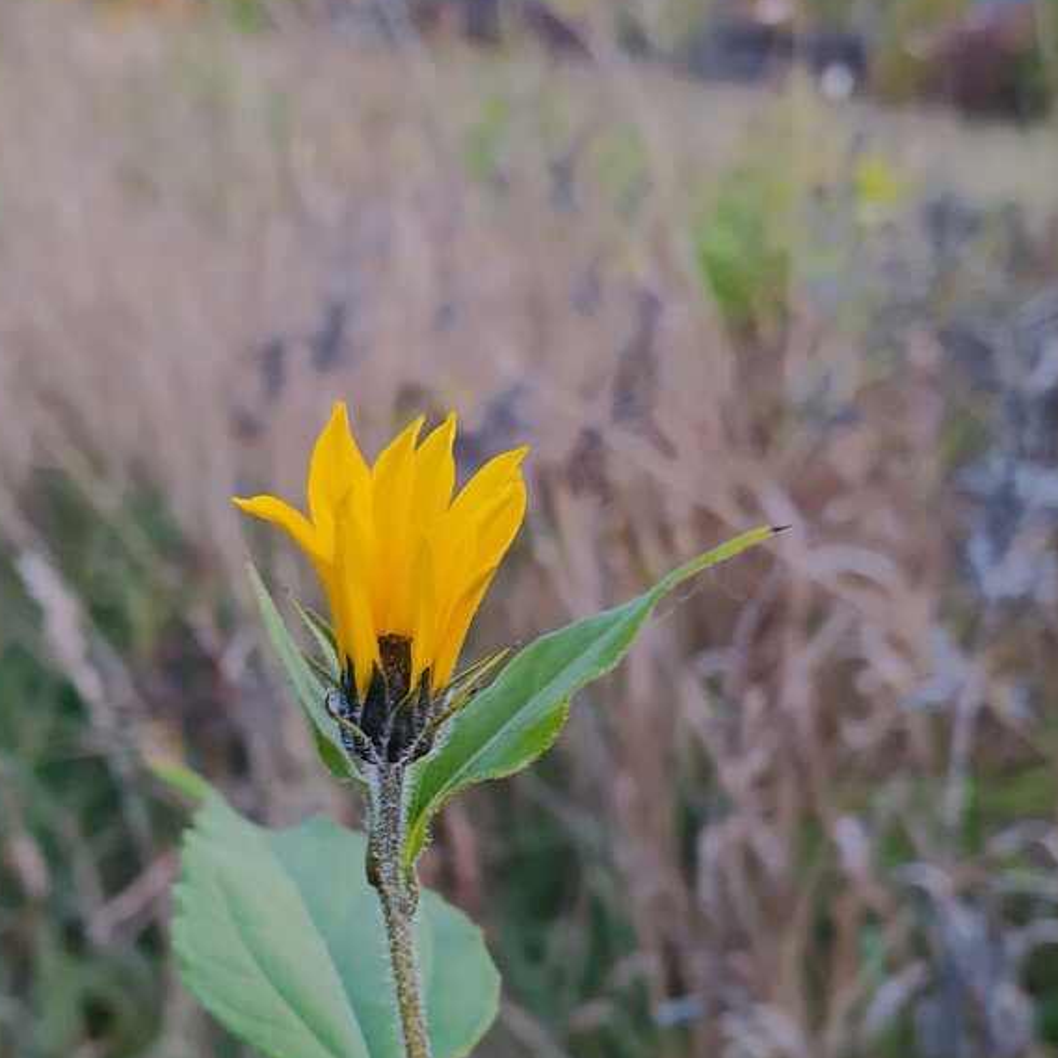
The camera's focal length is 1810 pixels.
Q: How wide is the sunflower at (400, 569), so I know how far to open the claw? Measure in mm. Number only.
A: 49
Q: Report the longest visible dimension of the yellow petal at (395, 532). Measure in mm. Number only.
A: 31
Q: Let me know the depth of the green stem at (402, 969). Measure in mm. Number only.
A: 271
